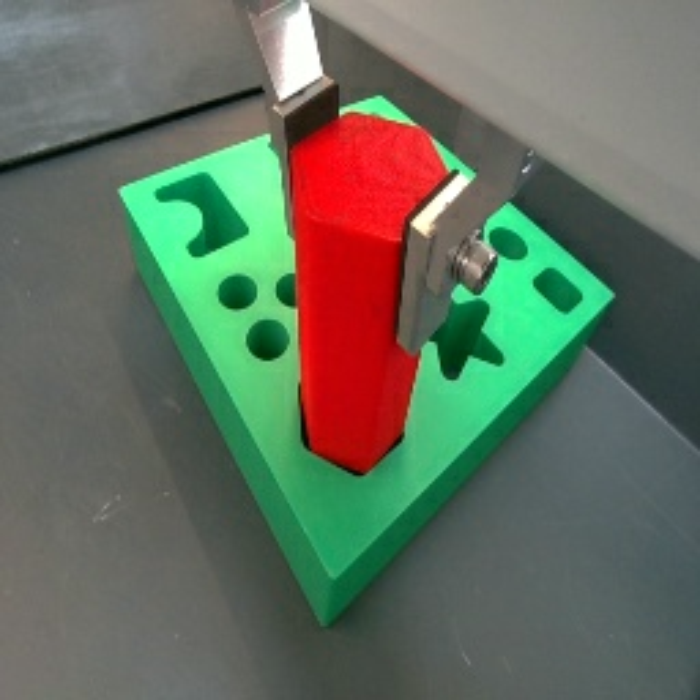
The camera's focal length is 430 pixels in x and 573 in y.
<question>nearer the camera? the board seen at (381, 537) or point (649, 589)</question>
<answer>It's the board seen at (381, 537).</answer>
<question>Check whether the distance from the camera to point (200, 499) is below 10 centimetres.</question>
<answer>nope</answer>
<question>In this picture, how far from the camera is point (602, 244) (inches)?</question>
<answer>It's about 11.7 inches away.</answer>
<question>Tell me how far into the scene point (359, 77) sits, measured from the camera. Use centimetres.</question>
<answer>About 43.8 centimetres from the camera.</answer>
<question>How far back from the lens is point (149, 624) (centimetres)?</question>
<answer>Close to 19.3 centimetres.</answer>
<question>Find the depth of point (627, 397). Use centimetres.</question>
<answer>29.5 centimetres, roughly.</answer>
